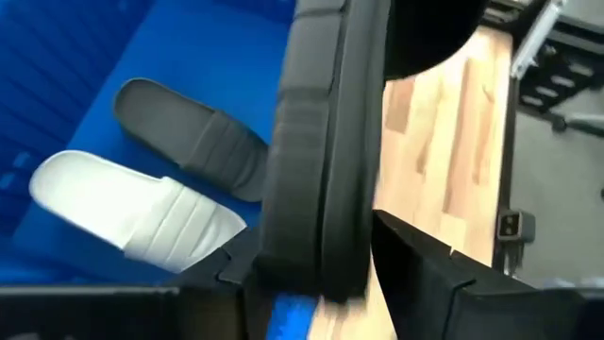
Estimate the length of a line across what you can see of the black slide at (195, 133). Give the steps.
Actual size ≈ 8.9 cm
Endpoints: (179, 165), (210, 107)
Size in the image = √((210 - 179)² + (165 - 107)²) = 66 px
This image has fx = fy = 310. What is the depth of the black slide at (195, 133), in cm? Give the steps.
Depth = focal length · actual size / size in the image = 310 · 8.9 / 66 = 41.8 cm
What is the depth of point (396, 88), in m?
0.582
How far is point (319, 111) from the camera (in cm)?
7.3
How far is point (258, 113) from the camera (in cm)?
53.0
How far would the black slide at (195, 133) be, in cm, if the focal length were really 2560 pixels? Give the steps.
Depth = focal length · actual size / size in the image = 2560 · 8.9 / 66 = 345.2 cm
